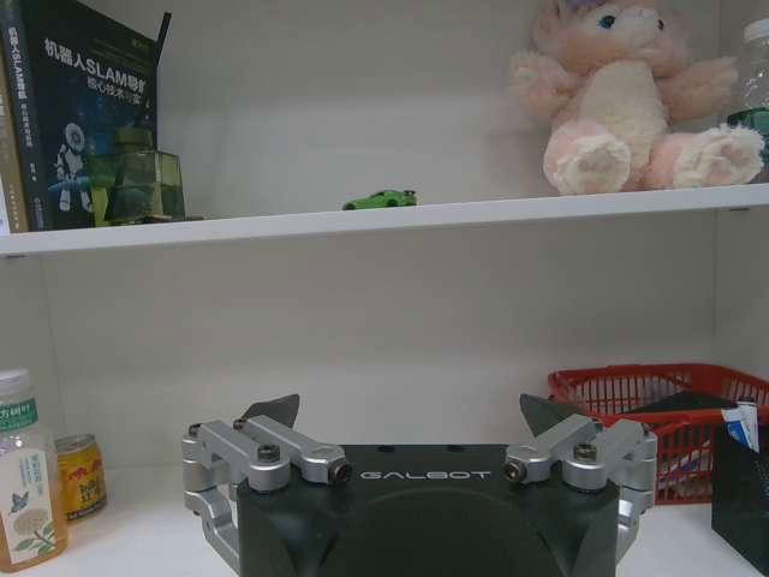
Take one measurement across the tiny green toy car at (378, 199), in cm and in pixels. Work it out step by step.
Real span: about 7.2 cm
Edges: (351, 201), (415, 197)
Span in pixels = sqrt((415 - 351)^2 + (201 - 197)^2) = 64 px
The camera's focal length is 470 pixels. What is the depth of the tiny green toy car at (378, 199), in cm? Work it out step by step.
Depth = focal length * real span / span in pixels = 470 * 7.2 / 64 = 52.9 cm
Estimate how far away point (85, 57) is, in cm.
53.5
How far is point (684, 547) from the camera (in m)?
0.460
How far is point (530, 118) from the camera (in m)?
0.639
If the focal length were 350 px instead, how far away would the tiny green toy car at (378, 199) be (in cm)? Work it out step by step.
Depth = focal length * real span / span in pixels = 350 * 7.2 / 64 = 39.4 cm
